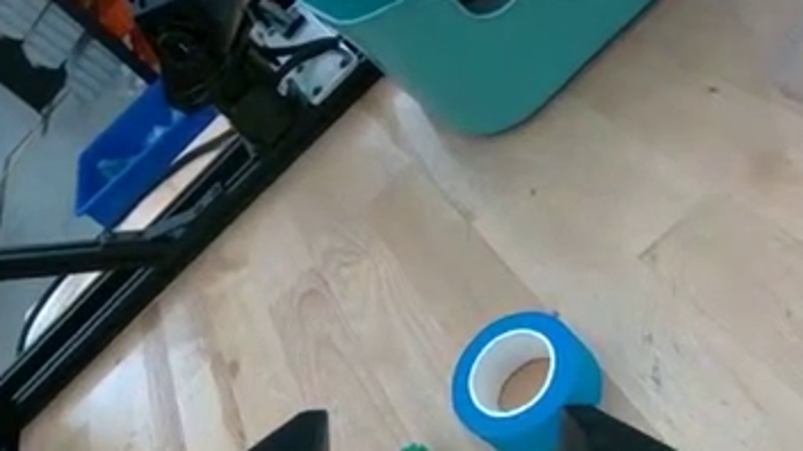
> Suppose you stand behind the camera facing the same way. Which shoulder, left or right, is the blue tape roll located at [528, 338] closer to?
right
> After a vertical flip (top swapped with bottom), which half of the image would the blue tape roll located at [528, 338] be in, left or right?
right
